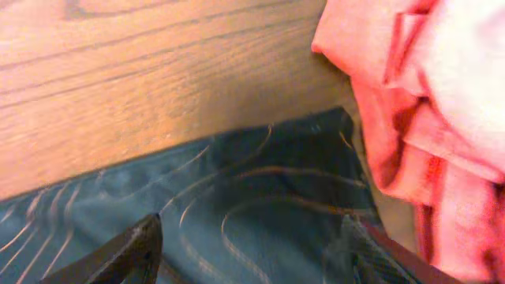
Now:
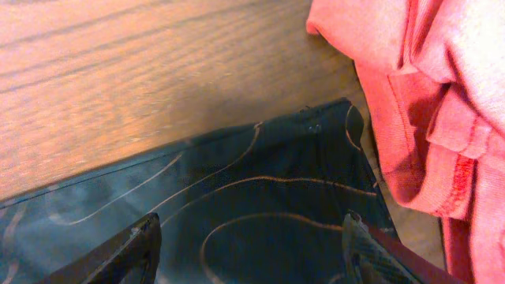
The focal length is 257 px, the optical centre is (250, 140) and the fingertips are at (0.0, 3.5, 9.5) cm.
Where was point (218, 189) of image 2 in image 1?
[237, 176]
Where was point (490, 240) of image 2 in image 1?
[452, 220]
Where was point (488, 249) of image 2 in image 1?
[449, 227]
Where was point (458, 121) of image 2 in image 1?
[429, 127]
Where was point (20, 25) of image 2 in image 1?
[74, 37]
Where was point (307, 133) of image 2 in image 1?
[310, 134]
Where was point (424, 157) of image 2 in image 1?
[401, 154]
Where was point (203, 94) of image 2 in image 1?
[225, 99]
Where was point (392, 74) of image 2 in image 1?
[379, 88]
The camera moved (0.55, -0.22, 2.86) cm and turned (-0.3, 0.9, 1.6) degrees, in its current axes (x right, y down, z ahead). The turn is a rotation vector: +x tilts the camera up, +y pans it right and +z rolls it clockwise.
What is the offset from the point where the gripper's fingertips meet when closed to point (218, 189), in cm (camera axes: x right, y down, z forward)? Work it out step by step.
Match in image 1: (237, 176)
Lens distortion: small
Without the rotation = (237, 176) rotated by (0.3, -0.9, -1.6) degrees = (234, 175)
Disparity in x = 234 - 218 = 16 px
Pixels from centre = 234 - 250 = -16 px
Depth = (focal length · move right - pixels from centre · move ahead) / disparity = (257 · 0.55 - (-16) · 2.86) / 16 = (141.35 - (-45.76)) / 16 = 187.11 / 16 = 11.7 cm
Right of the camera = (x - centre x) · depth / focal length = (218 - 250) · 11.7 / 257 = -1.5 cm
Down from the camera = (y - centre y) · depth / focal length = (189 - 140) · 11.7 / 257 = 2.2 cm
Offset = (right, down, depth) - fingertips = (-1.5, 2.2, 11.7) - (0.0, 3.5, 9.5) = (-1.5, -1.3, 2.2) cm
Is that point where the fingertips would close? no
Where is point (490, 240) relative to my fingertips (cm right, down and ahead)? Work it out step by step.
Match in image 1: (452, 220)
Lens distortion: small
Without the rotation = (452, 220) rotated by (0.3, -0.9, -1.6) degrees = (447, 212)
Disparity in x = 447 - 490 = -43 px
Pixels from centre = 447 - 250 = 197 px
Depth = (focal length · move right - pixels from centre · move ahead) / disparity = (257 · 0.55 - 197 · 2.86) / (-43) = (141.35 - 563.42) / (-43) = -422.07 / (-43) = 9.8 cm
Right of the camera = (x - centre x) · depth / focal length = (490 - 250) · 9.8 / 257 = 9.2 cm
Down from the camera = (y - centre y) · depth / focal length = (240 - 140) · 9.8 / 257 = 3.8 cm
Offset = (right, down, depth) - fingertips = (9.2, 3.8, 9.8) - (0.0, 3.5, 9.5) = (9.2, 0.3, 0.3) cm
Is that point where the fingertips would close? no
